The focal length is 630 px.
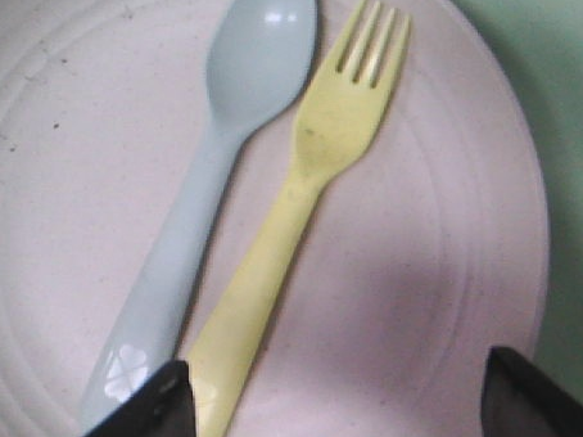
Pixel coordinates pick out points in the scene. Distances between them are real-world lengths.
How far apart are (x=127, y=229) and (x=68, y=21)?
0.069 m

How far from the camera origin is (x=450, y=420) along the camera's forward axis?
0.176m

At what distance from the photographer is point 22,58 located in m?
0.209

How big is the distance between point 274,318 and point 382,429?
0.156 ft

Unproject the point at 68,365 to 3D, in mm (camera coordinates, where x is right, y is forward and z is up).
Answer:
(-70, 205, -46)

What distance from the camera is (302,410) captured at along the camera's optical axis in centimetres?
19.6

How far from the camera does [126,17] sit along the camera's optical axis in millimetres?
213

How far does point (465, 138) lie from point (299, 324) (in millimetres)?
78

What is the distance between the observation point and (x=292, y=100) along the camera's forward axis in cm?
20.2

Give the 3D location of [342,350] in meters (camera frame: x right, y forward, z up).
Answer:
(0.016, 0.198, -0.041)

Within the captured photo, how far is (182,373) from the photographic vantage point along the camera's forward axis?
0.107 m

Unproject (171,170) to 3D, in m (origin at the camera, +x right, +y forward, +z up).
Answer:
(-0.039, 0.209, 0.016)

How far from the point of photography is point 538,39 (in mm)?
203

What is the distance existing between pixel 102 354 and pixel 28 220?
4.9cm

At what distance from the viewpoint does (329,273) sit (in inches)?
7.92

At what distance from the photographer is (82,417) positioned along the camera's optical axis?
200 mm

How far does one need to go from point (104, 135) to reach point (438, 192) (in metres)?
0.110

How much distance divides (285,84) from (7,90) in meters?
0.088
